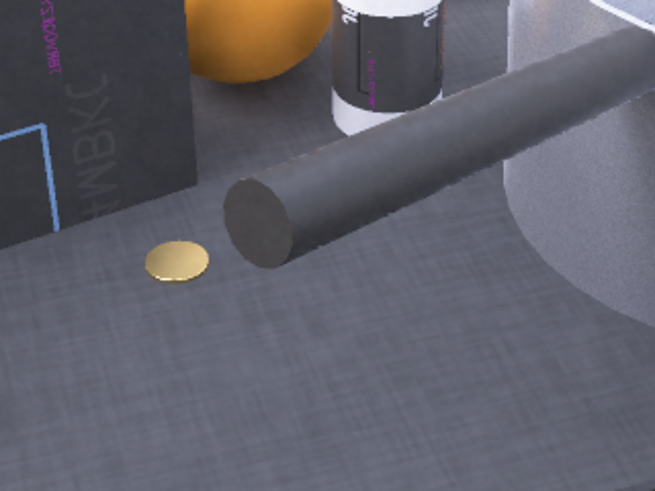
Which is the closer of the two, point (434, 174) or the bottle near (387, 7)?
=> The closer one is point (434, 174).
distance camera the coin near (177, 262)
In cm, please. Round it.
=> It's 57 centimetres away.
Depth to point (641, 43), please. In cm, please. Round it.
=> Approximately 47 centimetres.
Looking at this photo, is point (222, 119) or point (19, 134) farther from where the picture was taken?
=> Probably point (222, 119).
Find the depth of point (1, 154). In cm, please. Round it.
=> I'd estimate 56 centimetres.
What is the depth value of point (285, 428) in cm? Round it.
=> Somewhere near 51 centimetres.
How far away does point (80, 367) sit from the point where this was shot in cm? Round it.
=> Point (80, 367) sits about 53 centimetres away.
